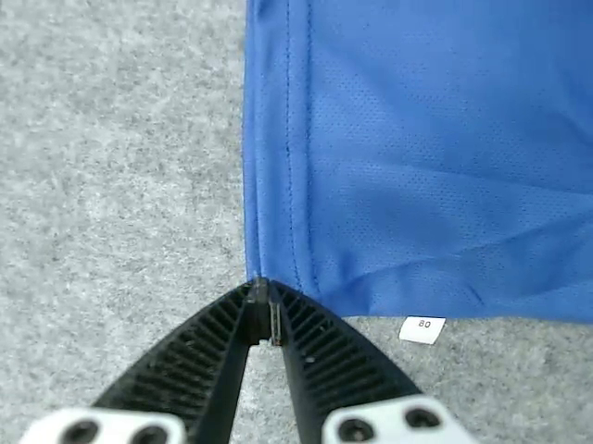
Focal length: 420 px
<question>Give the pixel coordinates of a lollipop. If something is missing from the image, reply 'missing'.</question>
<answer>missing</answer>
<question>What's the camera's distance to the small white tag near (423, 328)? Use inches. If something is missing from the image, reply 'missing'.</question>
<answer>6.5</answer>
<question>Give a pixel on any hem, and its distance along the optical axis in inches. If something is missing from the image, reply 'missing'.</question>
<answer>(277, 185), 5.6 inches</answer>
